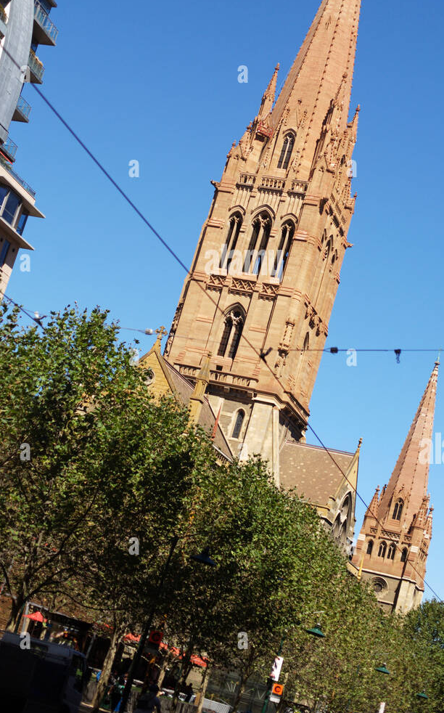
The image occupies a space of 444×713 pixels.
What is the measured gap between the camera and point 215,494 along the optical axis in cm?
3566

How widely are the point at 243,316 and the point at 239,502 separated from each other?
3831 cm

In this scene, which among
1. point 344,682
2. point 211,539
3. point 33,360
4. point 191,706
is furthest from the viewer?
point 344,682

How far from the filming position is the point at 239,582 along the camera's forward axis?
34021 millimetres

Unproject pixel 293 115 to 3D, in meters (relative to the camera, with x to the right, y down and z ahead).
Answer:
(5.82, -19.58, 78.54)

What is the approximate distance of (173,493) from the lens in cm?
3003

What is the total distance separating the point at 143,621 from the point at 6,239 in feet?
146

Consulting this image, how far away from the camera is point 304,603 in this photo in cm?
3776

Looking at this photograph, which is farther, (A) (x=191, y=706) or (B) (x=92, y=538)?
(A) (x=191, y=706)

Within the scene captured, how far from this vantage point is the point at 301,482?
260ft

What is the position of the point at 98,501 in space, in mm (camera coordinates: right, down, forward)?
(-3628, 4237, 29099)

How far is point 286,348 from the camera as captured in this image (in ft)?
233

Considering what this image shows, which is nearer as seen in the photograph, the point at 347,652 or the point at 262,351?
the point at 347,652

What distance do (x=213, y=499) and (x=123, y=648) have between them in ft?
61.7

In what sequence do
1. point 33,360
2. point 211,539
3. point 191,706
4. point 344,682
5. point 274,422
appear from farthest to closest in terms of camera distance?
point 274,422 > point 344,682 > point 191,706 > point 211,539 > point 33,360

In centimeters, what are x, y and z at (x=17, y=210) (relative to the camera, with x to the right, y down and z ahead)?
(-1496, -1071, 7140)

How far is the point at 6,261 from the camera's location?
72.6 meters

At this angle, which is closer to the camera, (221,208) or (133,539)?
(133,539)

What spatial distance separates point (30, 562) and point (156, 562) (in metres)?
6.13

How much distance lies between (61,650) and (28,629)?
96.1ft

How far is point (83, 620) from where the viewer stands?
4756 centimetres

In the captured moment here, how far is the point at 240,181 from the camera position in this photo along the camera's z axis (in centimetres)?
7704

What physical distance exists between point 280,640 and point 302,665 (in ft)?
27.4
